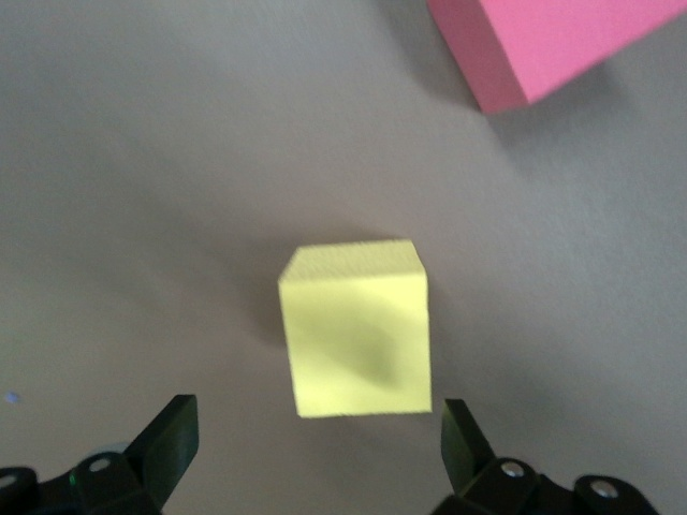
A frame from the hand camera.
does the camera sit more than 500 millimeters from the spot at (566, 148)
(yes/no)
No.
How much distance separates the camera from the spot at (215, 294) in mm? Digits only.
232
In three-dimensional space, how far apart are the spot at (33, 227) and the spot at (601, 55) in mm? Digits only.
278
What's the range from the camera to the spot at (601, 55) in mm? Digits only.
142
How far away does the spot at (580, 398) sit from the point where this was shot in mm? Digits only.
240
How far away does the spot at (281, 143) sit from the point where this was shot in mm? Digits only.
210
